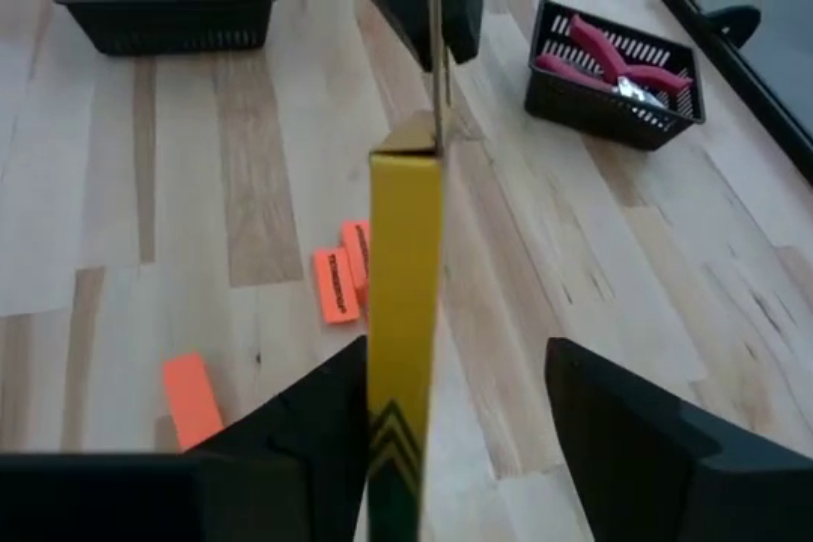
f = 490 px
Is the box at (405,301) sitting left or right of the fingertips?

Left

